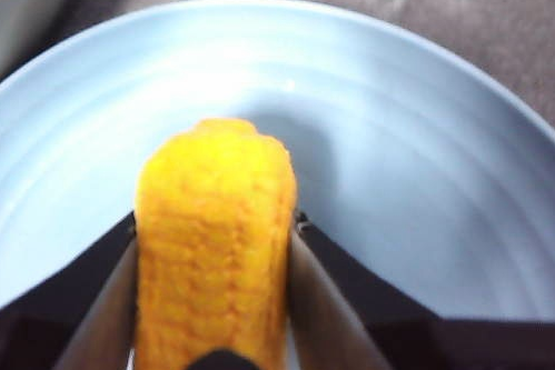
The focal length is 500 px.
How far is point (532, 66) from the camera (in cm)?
13.8
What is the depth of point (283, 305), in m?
0.11
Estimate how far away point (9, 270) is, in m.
0.15
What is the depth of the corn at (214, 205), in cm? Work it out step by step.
Physical span ≈ 5.2 cm
Edges: (213, 349), (216, 119)
Span in pixels = √((216 − 213)² + (349 − 119)²) = 230 px
Distance from the camera = focal length × physical span / span in pixels = 500 × 5.2 / 230 = 11.3 cm
